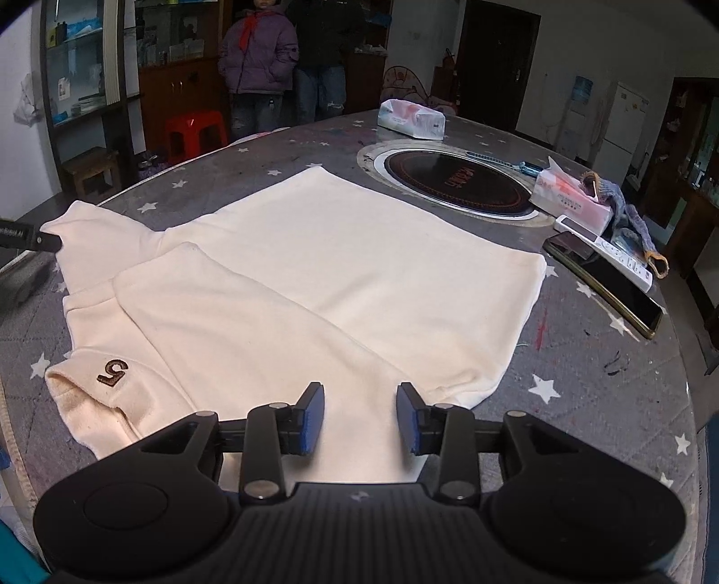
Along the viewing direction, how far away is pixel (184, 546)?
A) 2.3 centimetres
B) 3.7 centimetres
B
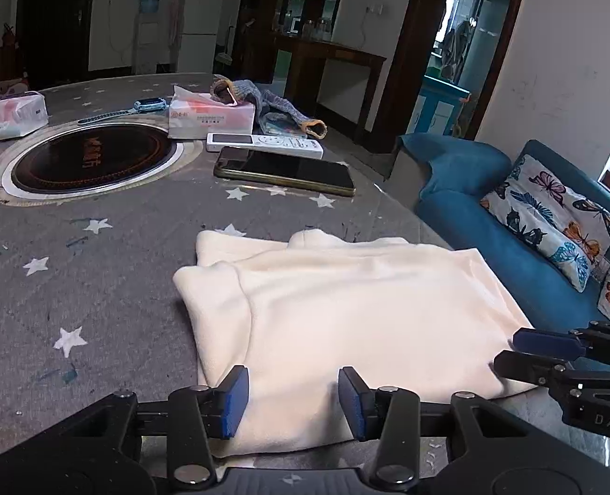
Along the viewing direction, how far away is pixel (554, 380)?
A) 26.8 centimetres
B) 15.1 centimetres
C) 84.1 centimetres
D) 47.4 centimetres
B
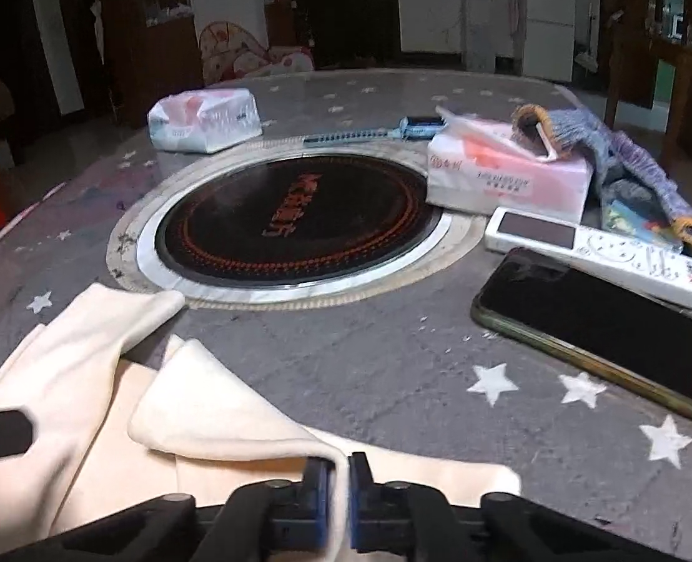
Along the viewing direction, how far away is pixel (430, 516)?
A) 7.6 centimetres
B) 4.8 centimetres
A
